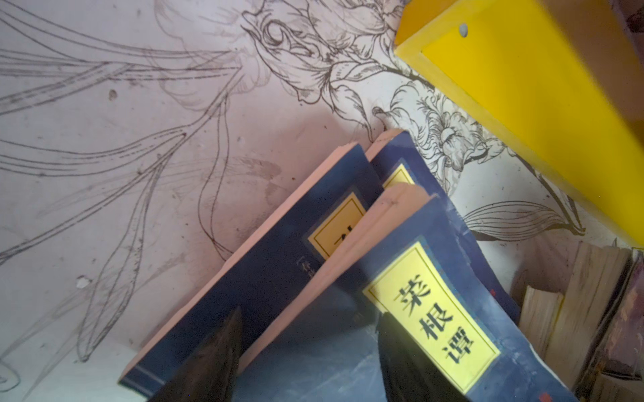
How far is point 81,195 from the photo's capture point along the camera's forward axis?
0.293 ft

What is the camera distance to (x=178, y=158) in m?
0.102

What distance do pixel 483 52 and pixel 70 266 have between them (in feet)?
0.873

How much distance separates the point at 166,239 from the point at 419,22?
17.2cm

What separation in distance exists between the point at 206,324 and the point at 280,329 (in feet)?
0.096

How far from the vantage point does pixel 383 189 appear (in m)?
0.115

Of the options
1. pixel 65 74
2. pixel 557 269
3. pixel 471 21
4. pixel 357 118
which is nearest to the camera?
pixel 65 74

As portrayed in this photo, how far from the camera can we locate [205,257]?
107 millimetres

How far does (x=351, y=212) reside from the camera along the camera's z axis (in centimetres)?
11.0

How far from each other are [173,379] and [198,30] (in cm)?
12.6

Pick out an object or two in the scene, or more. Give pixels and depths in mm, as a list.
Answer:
- top navy book (432, 313): 109 mm

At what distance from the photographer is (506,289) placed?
0.208 meters

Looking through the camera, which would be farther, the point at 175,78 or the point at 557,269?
the point at 557,269

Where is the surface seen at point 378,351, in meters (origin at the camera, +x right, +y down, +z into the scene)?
(0.031, 0.066, 0.103)

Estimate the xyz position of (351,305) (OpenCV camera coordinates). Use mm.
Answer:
(18, 43, 95)

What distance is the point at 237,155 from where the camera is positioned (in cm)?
11.2

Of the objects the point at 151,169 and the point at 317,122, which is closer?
the point at 151,169

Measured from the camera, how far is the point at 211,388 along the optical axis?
0.068 meters
